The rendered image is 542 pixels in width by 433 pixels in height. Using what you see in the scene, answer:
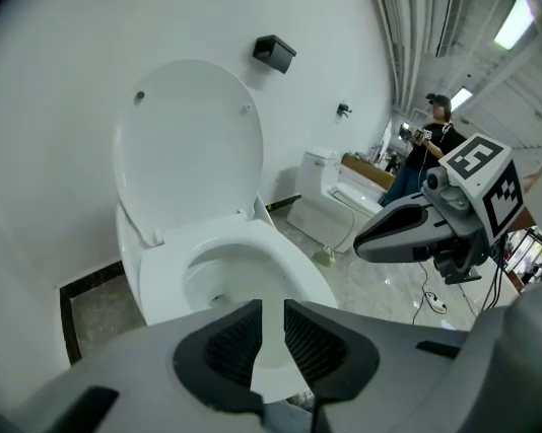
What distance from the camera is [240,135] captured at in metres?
0.390

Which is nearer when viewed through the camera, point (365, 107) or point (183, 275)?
point (183, 275)

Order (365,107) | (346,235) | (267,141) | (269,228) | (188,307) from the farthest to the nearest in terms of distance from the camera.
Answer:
(365,107), (346,235), (267,141), (269,228), (188,307)

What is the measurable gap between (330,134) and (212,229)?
5.288ft

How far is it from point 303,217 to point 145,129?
46.84 inches

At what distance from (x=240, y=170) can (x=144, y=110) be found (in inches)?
10.97

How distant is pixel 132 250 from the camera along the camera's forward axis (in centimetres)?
26.4

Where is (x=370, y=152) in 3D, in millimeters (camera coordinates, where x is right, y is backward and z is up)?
(1583, -2123, 1035)

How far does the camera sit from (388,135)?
13.345 ft

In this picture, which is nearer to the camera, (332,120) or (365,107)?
(332,120)

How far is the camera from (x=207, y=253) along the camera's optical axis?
0.371 meters

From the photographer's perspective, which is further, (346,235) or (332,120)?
(332,120)

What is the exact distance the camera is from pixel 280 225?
4.356 ft

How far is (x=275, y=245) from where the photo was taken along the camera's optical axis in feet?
1.343

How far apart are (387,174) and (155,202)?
2.489 m

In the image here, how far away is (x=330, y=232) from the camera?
1.146 metres

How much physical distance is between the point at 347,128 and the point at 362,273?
1718 mm

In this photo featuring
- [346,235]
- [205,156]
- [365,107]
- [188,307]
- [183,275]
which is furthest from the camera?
[365,107]

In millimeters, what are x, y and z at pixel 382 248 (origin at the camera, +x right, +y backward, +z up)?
(114, -135, -32)

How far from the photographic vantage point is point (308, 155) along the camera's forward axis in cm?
102.2

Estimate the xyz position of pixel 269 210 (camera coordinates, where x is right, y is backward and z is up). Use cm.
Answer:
(-1.4, -140.7, 5.7)

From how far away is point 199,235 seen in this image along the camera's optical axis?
36.4 centimetres

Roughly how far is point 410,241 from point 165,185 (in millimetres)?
437
